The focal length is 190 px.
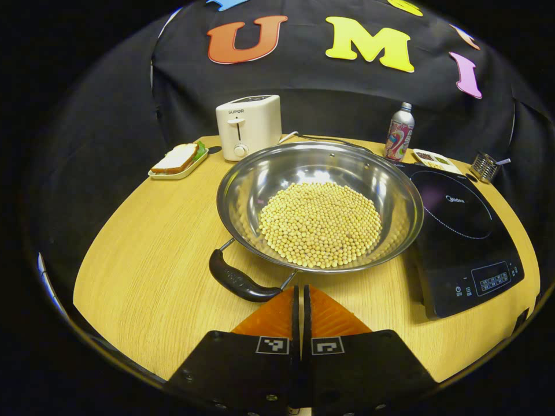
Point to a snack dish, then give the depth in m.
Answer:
[433, 159], 0.382 m

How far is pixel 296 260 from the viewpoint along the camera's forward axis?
8.25 inches

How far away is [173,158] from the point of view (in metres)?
0.40

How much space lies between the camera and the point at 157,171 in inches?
15.05

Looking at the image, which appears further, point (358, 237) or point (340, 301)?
point (358, 237)

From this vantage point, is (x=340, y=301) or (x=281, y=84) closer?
(x=340, y=301)

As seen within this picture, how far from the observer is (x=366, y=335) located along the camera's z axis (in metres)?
0.06

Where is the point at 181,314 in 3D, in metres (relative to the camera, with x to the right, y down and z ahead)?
(-0.122, 0.141, 0.165)

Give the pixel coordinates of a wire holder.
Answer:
(484,167)

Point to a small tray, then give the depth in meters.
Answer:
(177, 175), 0.377 meters

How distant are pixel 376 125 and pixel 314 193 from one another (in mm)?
526

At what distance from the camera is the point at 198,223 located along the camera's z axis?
28.2cm

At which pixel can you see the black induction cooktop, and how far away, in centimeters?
(460, 230), 16.1 centimeters

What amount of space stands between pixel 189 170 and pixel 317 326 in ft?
1.39

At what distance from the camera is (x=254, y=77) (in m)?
0.50

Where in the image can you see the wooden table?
(151, 277)

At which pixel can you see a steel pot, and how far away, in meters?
[319,201], 0.279 meters

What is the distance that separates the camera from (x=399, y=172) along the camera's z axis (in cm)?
22.3

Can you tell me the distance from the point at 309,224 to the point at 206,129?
65.7 centimetres

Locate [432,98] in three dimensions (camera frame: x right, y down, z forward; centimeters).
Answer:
(57.5, -50.7, 39.6)

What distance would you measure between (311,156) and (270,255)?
20.8 centimetres

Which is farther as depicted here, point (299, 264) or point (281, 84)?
point (281, 84)

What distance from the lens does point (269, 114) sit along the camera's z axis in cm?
36.3
